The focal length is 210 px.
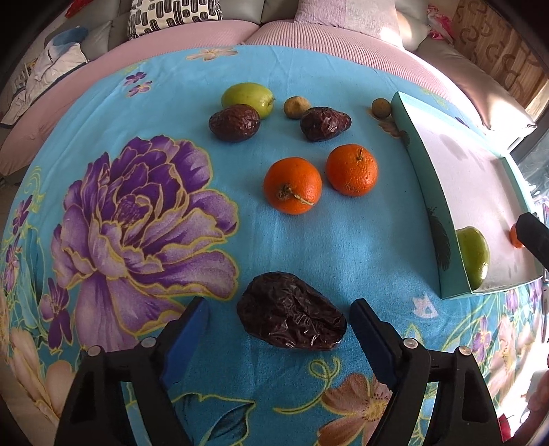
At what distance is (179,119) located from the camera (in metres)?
0.163

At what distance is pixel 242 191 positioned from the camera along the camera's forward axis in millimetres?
138

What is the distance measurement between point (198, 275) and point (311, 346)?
0.241ft

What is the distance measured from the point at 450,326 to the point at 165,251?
213 millimetres

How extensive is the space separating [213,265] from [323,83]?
254 mm

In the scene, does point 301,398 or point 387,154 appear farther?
point 387,154

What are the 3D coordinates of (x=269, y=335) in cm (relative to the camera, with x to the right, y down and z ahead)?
(-0.4, 4.1, 8.5)

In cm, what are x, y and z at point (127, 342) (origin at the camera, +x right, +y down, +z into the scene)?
(-9.2, 6.1, 9.3)

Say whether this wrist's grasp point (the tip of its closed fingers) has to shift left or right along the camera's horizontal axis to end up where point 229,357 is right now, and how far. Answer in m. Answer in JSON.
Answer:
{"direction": "left", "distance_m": 0.026}

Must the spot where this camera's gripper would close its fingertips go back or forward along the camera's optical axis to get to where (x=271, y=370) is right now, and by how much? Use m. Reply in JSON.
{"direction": "back", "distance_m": 0.031}

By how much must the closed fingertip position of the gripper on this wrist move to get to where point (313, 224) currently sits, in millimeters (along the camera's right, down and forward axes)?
(23, -46, 3)

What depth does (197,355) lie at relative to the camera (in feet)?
0.321

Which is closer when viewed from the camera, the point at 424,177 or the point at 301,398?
the point at 301,398

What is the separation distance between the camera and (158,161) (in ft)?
0.462

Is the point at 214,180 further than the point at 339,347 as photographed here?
Yes

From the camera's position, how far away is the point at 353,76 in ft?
0.755

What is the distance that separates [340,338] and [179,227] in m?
0.114

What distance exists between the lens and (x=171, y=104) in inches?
6.80

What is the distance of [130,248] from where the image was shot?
0.375 feet

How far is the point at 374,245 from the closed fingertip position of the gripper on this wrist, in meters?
0.073

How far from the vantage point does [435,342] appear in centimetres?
10.9

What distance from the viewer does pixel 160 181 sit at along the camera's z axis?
0.134 m

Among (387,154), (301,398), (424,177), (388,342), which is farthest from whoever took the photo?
(387,154)

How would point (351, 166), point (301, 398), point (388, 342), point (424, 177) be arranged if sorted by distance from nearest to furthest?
point (388, 342)
point (301, 398)
point (351, 166)
point (424, 177)

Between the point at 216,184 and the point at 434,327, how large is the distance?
0.621 feet

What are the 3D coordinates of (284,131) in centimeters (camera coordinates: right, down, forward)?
(0.6, -9.6, 16.5)

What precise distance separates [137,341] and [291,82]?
0.966 feet
